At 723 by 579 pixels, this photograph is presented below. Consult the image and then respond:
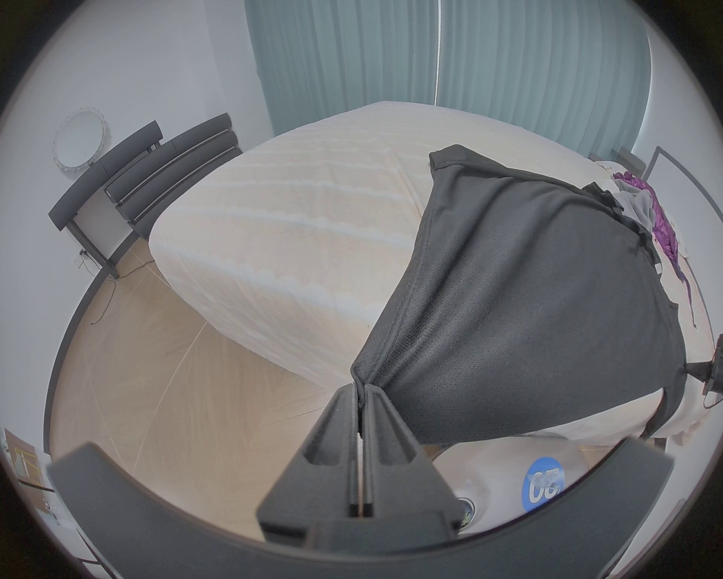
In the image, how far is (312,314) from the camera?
6.50 inches

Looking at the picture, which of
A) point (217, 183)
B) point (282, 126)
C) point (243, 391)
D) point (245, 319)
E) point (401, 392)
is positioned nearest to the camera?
point (401, 392)

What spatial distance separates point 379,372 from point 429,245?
10.2 cm

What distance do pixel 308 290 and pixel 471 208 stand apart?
179mm

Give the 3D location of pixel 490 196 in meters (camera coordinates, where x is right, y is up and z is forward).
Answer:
(0.153, 0.110, 0.191)

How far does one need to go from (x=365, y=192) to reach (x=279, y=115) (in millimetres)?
2244

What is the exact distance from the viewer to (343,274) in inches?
6.44

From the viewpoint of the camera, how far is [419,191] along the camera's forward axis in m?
0.22

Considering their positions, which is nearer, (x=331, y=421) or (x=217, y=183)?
(x=331, y=421)

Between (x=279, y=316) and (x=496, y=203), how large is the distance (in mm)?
275

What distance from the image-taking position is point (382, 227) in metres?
0.19

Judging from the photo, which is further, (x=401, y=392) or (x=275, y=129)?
(x=275, y=129)

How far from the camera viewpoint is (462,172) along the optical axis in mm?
236

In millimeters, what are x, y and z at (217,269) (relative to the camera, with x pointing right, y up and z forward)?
(-168, 23, 196)

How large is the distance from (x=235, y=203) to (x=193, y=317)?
0.68 meters

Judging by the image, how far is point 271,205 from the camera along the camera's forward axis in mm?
226

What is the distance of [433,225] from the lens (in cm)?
16.7

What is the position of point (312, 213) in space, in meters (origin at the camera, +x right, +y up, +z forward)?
(-0.055, 0.086, 0.209)

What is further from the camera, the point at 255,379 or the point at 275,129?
the point at 275,129

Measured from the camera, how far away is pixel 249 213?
0.22 m

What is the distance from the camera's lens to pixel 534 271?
0.434ft

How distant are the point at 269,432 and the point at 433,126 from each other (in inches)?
39.23

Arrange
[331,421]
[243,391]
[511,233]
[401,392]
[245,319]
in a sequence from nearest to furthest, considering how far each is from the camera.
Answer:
[331,421] < [401,392] < [511,233] < [245,319] < [243,391]
